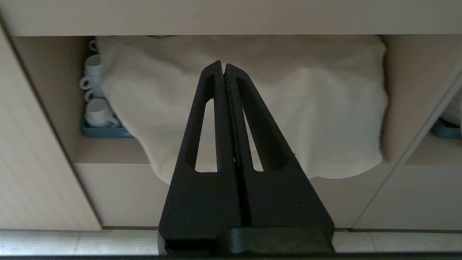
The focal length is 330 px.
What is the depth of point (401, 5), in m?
0.50
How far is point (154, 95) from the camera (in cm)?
79.1
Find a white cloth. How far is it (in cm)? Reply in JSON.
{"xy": [316, 74], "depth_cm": 74.3}
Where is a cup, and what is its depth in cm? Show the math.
Position in the image: (98, 114)
Edges: (102, 98), (102, 126)
Size in pixels = 126 - 98 = 28 px
Physical size ≈ 7.3 cm
Distance from the camera = focal length · physical size / size in pixels = 330 · 7.3 / 28 = 86.0 cm
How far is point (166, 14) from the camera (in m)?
0.52
